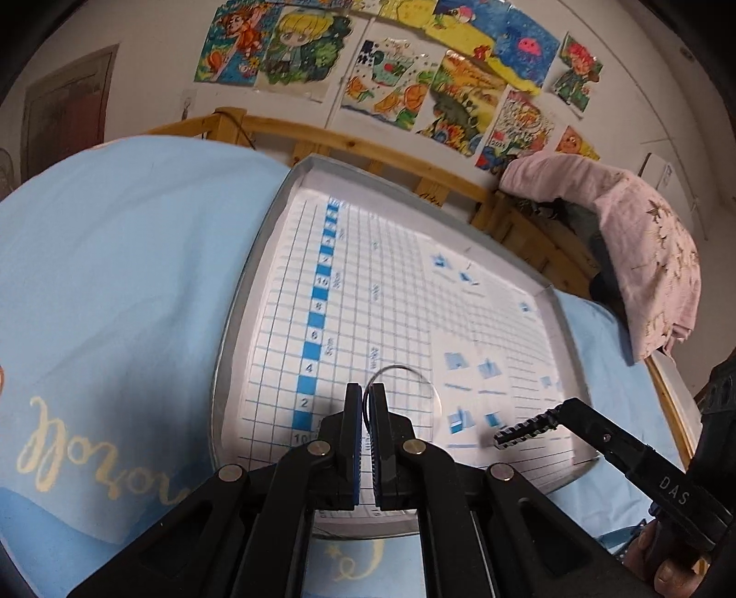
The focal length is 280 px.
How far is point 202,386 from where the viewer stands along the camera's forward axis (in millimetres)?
121

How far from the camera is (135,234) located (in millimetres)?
129

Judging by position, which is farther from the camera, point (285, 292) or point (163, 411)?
point (285, 292)

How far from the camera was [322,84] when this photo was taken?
0.693m

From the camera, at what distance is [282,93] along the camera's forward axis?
2.295ft

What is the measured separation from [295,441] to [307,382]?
0.110 ft

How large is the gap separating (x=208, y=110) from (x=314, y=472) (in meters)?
1.155

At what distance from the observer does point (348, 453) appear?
0.077 m

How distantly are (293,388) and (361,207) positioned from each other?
177mm

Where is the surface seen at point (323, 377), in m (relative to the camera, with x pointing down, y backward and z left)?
(0.032, -0.155, 0.023)

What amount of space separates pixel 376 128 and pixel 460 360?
928mm

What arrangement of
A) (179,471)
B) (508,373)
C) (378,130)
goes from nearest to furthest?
(179,471), (508,373), (378,130)

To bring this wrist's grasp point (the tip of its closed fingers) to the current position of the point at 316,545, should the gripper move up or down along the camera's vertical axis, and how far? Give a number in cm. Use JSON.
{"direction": "down", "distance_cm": 7.5}

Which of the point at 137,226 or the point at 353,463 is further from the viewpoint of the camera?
the point at 137,226

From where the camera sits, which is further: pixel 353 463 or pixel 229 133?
pixel 229 133

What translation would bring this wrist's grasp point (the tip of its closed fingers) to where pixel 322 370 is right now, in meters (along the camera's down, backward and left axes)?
(-0.007, -0.026, 0.023)

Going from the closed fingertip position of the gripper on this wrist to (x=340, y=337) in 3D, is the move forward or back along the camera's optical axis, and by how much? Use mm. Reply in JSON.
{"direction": "forward", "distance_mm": 41}

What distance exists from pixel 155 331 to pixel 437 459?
0.446 ft

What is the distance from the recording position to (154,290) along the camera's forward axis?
121mm

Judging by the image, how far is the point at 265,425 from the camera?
13.0 cm

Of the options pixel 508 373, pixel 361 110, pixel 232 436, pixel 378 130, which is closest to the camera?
pixel 232 436

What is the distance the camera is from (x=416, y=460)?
0.072 m

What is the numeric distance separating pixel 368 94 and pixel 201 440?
1030 mm

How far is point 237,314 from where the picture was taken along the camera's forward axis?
126 mm

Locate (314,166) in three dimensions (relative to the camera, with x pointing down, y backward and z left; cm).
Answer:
(-13.2, -21.4, 4.2)

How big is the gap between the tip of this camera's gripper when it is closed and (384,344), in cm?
5.8

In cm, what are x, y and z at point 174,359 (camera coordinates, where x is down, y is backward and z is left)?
(1.9, -11.6, 9.3)
